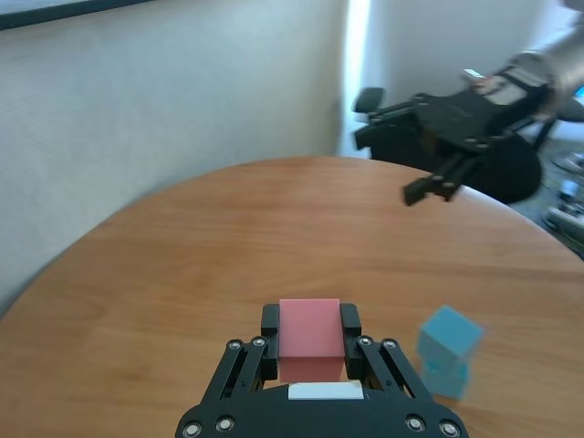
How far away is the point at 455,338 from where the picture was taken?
0.240 metres

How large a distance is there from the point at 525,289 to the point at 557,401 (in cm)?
10.9

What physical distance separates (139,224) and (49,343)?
0.590ft

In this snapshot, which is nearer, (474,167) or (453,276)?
(474,167)

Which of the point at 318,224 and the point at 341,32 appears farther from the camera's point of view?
the point at 341,32

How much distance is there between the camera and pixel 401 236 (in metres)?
0.414

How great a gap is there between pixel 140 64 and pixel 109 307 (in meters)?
0.332

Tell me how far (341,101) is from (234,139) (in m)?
0.718

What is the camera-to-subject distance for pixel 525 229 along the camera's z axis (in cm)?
40.6

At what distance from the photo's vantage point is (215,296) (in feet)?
1.200

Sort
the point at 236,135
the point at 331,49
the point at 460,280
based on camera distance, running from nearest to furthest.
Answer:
1. the point at 460,280
2. the point at 236,135
3. the point at 331,49

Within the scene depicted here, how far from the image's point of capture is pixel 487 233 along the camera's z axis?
0.407 m

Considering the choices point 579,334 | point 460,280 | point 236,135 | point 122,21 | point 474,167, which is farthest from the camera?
point 236,135

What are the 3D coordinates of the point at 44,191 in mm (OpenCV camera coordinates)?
(-279, -36, 407)

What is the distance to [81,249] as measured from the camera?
44.1 cm

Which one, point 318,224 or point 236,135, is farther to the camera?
point 236,135

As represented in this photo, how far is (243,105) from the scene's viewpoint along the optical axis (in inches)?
29.16

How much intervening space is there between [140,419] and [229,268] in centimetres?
16.6

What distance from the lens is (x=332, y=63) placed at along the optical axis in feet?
3.800

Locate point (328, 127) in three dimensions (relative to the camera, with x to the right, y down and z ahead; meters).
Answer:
(0.139, -0.331, 1.241)

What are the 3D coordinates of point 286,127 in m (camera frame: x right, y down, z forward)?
(-0.002, -0.253, 0.950)

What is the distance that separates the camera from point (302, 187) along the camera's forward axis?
512 millimetres

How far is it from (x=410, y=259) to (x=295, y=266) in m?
0.124
